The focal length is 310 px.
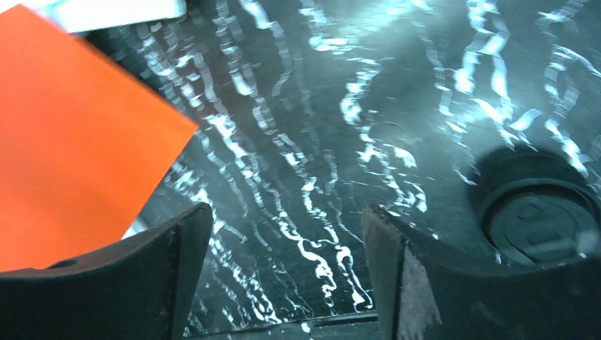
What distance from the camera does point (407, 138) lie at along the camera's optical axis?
0.313 meters

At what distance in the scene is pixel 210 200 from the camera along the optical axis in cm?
43.2

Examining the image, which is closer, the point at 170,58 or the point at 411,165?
the point at 411,165

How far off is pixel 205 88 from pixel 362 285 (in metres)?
0.320

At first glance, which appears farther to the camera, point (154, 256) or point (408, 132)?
point (408, 132)

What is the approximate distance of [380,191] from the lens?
346 millimetres

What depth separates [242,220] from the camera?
42.8cm

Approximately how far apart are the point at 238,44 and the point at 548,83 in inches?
11.50

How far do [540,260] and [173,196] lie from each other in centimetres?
43.9

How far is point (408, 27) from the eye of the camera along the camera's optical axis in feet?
0.896

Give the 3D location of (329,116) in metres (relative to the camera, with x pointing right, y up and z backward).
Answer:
(0.030, 0.061, -0.329)

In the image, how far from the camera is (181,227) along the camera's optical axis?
0.110 meters

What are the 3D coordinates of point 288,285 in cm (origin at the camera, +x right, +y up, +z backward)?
(-1.9, -16.6, -45.2)

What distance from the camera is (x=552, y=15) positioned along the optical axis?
239mm

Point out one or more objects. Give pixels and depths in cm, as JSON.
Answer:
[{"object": "black lid", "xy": [538, 216], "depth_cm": 24.6}]

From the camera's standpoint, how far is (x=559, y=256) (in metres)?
0.255

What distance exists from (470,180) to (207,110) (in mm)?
305

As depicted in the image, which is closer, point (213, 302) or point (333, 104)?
point (333, 104)
